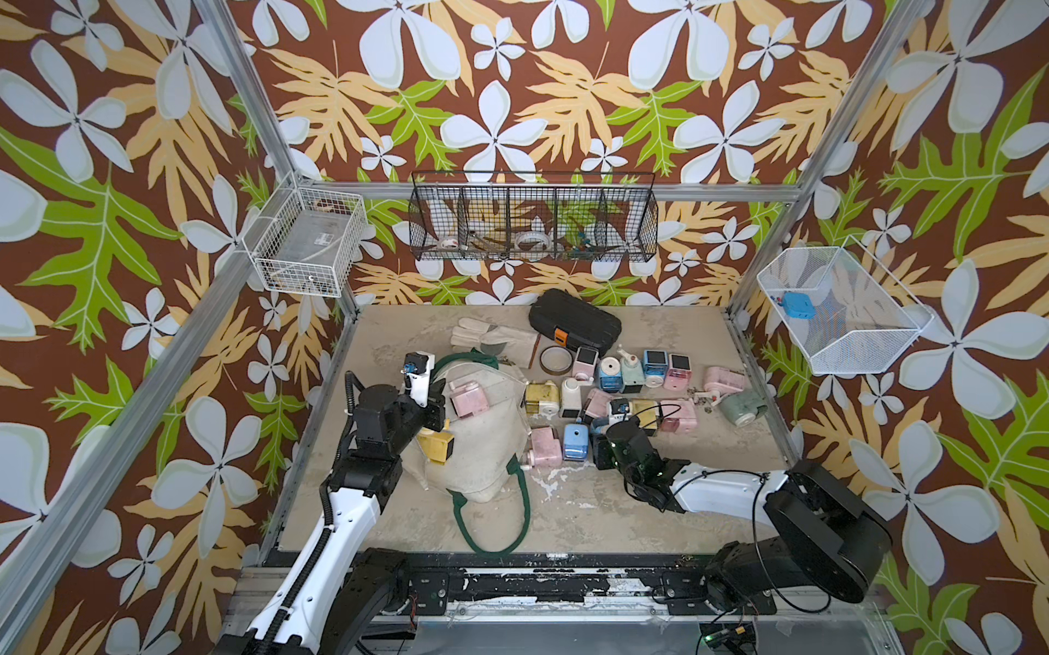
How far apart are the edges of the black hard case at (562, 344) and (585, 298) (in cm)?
18.2
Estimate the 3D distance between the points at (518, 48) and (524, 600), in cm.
103.3
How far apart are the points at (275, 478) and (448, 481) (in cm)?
38.9
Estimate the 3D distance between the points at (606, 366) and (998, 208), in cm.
68.2
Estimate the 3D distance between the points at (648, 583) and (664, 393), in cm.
44.9
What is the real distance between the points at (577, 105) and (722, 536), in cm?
94.4
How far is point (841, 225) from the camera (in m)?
0.859
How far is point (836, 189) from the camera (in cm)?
87.6
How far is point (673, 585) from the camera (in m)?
0.763
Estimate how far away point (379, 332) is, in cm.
119.8
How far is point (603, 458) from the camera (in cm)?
82.3
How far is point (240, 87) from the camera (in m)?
0.771
